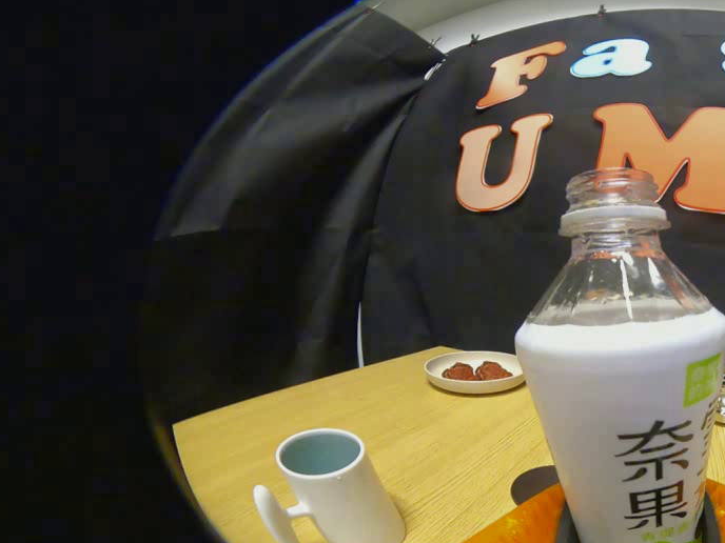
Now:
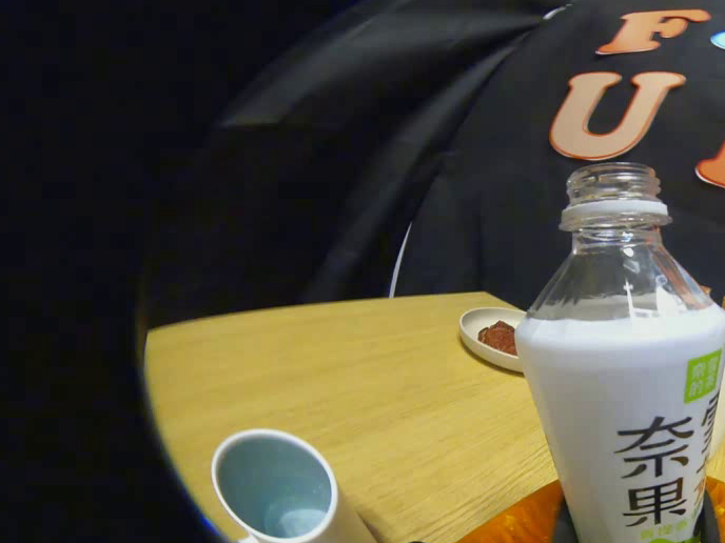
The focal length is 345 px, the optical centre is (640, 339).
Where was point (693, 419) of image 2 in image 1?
on the gripper
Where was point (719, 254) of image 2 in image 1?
hidden
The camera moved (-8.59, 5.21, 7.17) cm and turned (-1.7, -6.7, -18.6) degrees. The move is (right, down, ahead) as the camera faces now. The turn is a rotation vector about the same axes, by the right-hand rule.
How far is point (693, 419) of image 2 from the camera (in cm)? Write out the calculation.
In image 1: it moves with the camera, so can't triangulate
Depth ≈ 8.2 cm
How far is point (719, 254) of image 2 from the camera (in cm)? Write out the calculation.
In image 1: hidden, so can't triangulate
Depth ≈ 58.9 cm
